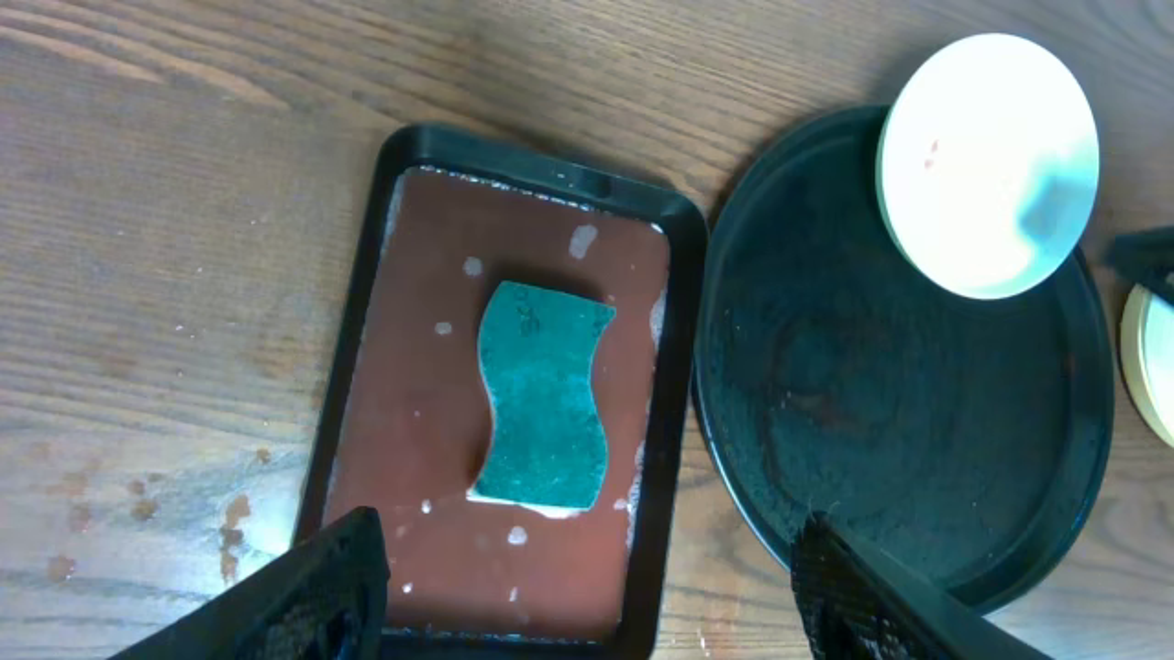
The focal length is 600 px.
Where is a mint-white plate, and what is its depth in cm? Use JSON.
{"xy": [987, 165], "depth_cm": 45.1}
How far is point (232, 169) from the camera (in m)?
0.317
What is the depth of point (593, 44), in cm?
38.7
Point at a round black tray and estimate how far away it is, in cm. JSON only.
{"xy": [883, 404], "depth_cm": 41.7}
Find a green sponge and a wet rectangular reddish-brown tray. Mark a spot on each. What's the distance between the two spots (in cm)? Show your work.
Green sponge: at (540, 395), depth ≈ 32.1 cm
Wet rectangular reddish-brown tray: at (420, 312), depth ≈ 33.4 cm
Difference in the image plane ≈ 8.1 cm
Depth difference = 33.4 − 32.1 = 1.3 cm
Straight-line distance = √(difference in the image plane² + depth difference²) = √(8.1² + 1.3²) = 8.2 cm
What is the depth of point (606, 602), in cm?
34.6
